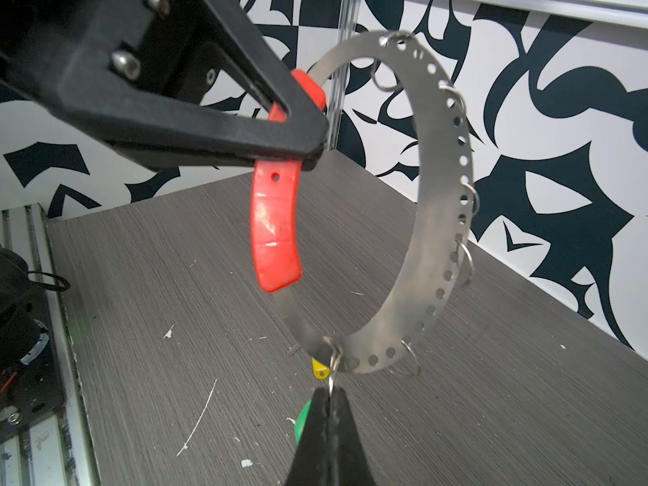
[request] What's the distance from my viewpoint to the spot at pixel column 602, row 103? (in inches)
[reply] 17.2 in
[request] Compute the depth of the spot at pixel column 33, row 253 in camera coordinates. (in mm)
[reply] 445 mm
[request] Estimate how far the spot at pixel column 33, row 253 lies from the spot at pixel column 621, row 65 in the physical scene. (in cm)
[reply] 96.0 cm
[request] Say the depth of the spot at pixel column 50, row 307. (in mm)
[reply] 383 mm
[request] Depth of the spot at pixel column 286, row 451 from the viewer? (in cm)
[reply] 30.3 cm
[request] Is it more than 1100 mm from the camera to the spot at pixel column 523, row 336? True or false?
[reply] False
